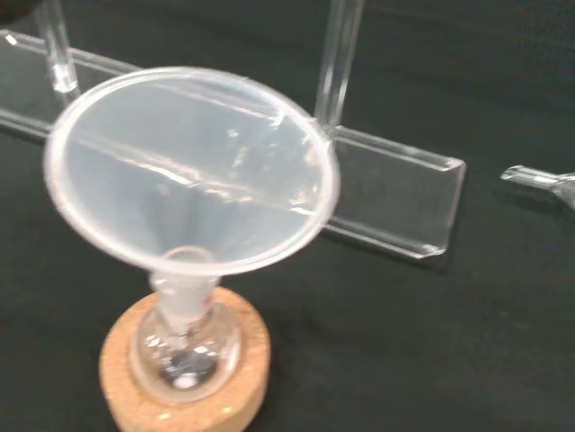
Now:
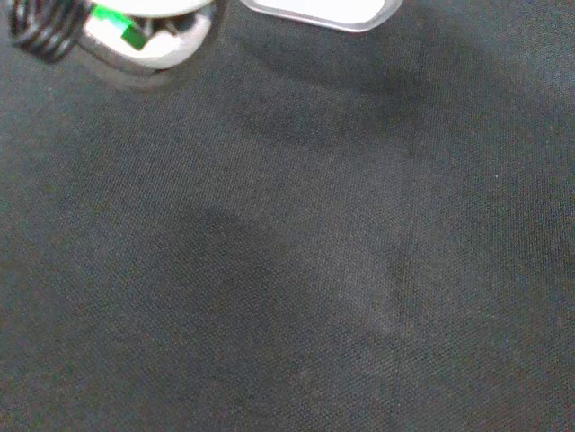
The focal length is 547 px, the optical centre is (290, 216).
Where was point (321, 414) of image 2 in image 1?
out of view
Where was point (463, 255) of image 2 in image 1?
out of view
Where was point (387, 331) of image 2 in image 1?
out of view
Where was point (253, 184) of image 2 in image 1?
out of view
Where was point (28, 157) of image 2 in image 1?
[517, 269]
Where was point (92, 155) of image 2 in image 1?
[542, 270]
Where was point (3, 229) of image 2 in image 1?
[520, 295]
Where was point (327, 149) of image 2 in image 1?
out of view
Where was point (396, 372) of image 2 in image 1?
out of view
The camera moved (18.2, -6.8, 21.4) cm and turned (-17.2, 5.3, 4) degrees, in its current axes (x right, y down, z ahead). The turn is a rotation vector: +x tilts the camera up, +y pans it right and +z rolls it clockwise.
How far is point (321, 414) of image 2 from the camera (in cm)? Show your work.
In image 1: out of view, so can't triangulate
Depth by eye ≈ 12.8 cm
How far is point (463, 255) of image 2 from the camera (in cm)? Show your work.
In image 1: out of view, so can't triangulate
Depth by eye ≈ 15.0 cm
